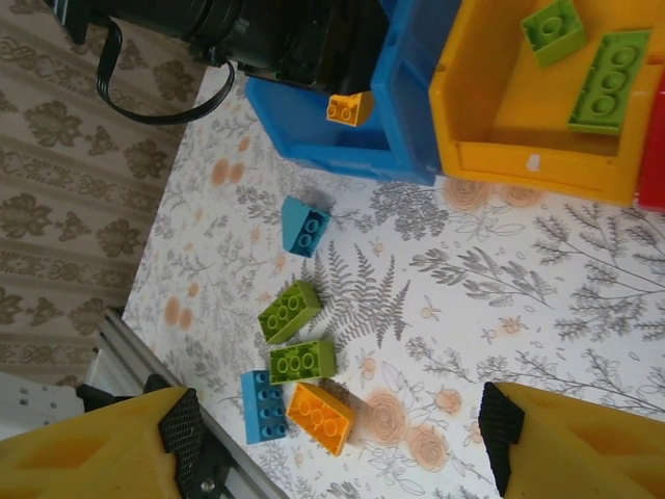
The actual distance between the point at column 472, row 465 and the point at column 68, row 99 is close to 68 cm.
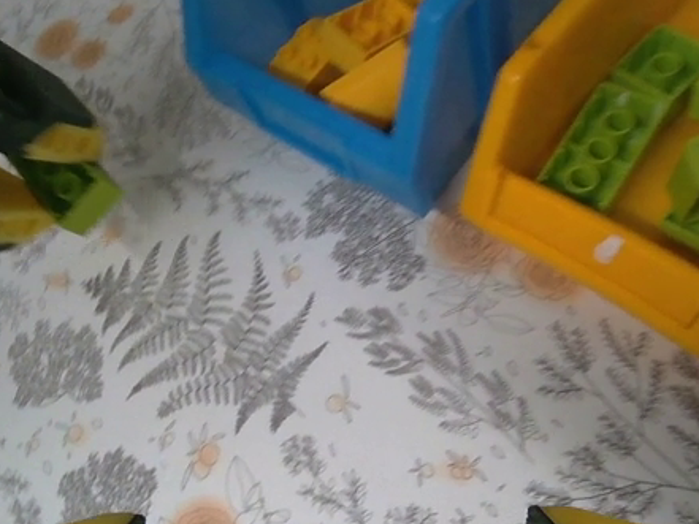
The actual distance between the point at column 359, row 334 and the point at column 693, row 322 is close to 14 cm.
